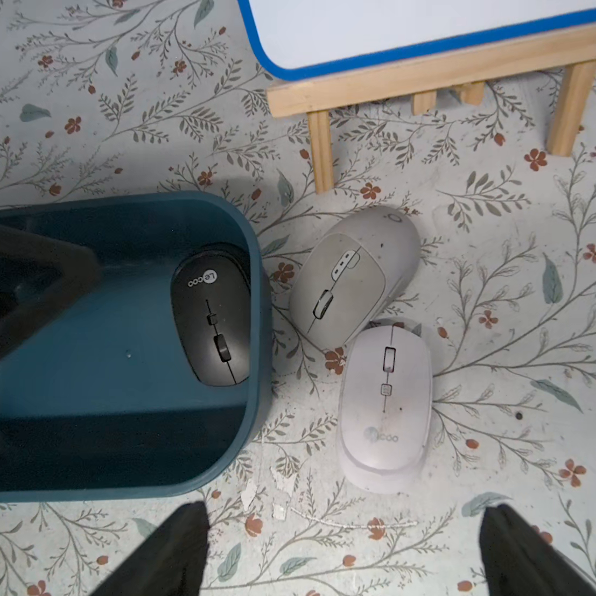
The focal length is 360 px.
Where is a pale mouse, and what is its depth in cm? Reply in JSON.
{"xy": [386, 380], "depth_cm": 22.8}
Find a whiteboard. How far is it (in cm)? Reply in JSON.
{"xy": [311, 36], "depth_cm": 19.9}
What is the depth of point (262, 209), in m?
0.292
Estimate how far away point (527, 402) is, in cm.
24.2
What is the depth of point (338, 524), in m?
0.237
